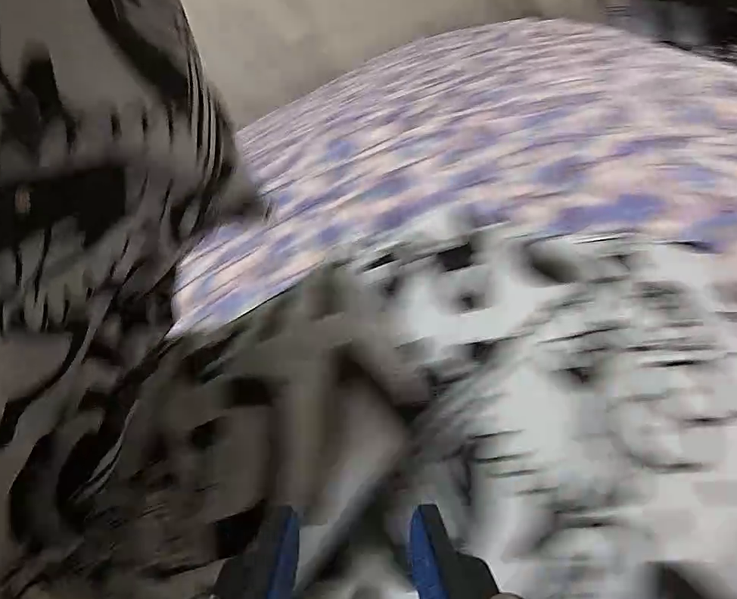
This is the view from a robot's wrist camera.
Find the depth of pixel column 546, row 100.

approx. 51.0 cm

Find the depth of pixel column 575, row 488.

approx. 13.9 cm

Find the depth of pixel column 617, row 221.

approx. 28.9 cm

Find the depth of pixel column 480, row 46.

approx. 84.6 cm

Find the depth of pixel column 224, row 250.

approx. 55.8 cm

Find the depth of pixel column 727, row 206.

approx. 24.2 cm

